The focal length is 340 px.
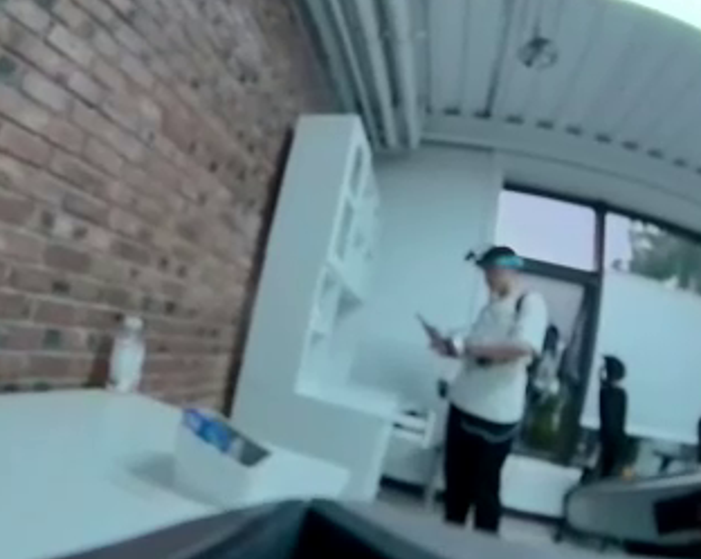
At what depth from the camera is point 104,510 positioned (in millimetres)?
244

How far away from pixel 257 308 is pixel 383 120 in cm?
169.4

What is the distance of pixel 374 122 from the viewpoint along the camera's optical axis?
7.765ft

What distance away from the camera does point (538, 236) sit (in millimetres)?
2769

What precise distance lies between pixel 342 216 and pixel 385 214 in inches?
45.73

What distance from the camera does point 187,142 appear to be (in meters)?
0.880

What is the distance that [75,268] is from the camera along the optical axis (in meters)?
0.584

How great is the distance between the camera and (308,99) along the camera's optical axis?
1660mm

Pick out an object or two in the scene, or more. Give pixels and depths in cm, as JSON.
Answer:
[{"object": "scissors", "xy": [214, 429], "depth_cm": 35.3}]

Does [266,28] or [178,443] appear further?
[266,28]

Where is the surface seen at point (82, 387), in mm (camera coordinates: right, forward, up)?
(-615, 605, -233)

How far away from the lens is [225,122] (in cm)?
103.9

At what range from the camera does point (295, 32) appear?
1.392 metres

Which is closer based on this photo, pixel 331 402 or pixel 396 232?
pixel 331 402

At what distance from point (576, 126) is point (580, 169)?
333 mm

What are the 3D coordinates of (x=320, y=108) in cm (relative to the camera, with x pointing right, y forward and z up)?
(-14.8, 181.3, 94.8)

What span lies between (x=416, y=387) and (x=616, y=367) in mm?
1310

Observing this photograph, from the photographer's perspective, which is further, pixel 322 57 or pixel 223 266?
pixel 322 57
